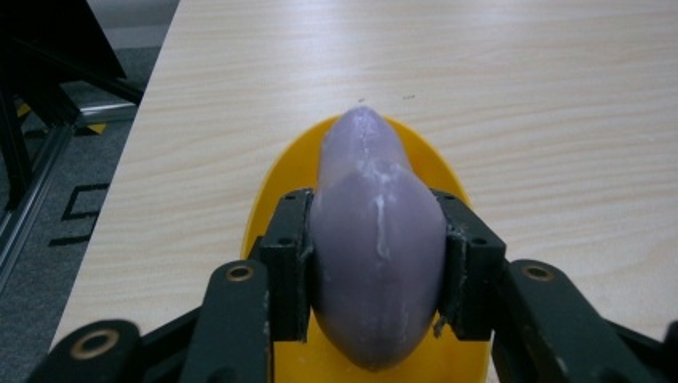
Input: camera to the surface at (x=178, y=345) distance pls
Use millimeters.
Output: 66 millimeters
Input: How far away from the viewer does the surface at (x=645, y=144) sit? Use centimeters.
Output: 21.4 centimeters
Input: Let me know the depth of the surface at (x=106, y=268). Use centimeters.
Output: 16.8 centimeters
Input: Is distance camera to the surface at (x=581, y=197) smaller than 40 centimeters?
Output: yes
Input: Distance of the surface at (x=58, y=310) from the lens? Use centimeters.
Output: 79.3 centimeters
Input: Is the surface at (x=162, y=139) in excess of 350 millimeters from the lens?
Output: no
